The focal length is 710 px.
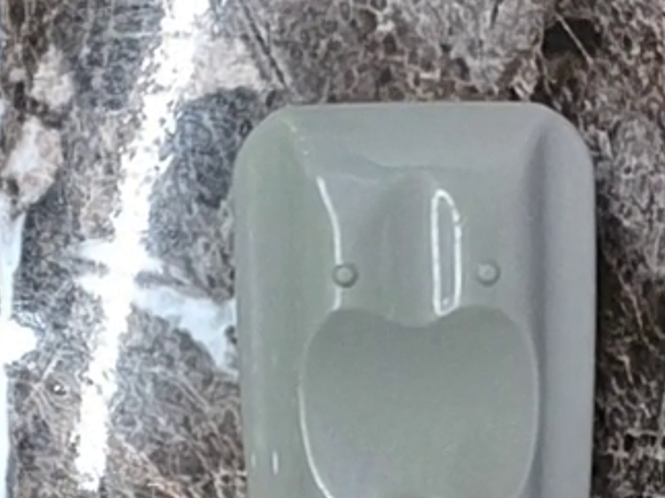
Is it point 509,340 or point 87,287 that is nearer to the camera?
point 509,340

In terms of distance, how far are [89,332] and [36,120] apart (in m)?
0.037

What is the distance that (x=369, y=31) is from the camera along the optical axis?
0.108m

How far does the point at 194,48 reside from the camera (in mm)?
111

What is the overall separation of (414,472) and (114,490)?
0.057m

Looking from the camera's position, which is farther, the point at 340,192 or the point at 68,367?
the point at 68,367

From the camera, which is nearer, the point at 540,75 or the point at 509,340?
the point at 509,340

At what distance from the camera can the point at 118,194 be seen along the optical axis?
11.2 centimetres

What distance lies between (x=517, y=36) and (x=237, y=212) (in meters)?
0.051

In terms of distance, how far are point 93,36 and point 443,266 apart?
0.072 m

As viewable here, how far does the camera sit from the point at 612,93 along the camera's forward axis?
0.104 meters

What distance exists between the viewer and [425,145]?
87 millimetres

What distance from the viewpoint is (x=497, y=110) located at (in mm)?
89

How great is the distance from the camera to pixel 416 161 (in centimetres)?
8.6

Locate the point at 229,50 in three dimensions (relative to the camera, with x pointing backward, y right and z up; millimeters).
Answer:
(-110, -17, 32)

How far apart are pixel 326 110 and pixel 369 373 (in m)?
0.034

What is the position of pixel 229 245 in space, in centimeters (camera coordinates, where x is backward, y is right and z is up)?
(-11.0, -1.6, 0.1)

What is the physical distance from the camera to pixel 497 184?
8.6 centimetres

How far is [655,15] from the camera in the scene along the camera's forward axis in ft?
0.338

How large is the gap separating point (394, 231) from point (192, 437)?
5.1 centimetres

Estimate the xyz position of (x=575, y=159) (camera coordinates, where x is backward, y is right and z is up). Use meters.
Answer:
(-0.088, 0.032, 0.012)
